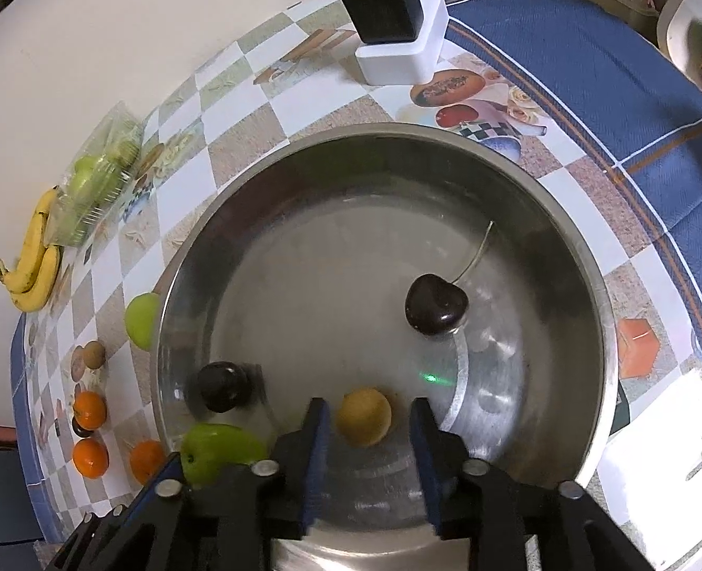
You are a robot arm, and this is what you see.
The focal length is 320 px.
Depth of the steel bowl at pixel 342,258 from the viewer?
Looks like 17.4 centimeters.

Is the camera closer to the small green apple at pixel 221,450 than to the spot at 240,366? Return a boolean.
true

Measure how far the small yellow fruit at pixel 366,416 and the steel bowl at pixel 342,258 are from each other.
roughly 8.4 centimeters

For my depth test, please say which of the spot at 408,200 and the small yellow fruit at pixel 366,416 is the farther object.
That's the spot at 408,200.

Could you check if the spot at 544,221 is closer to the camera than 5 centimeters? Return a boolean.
false

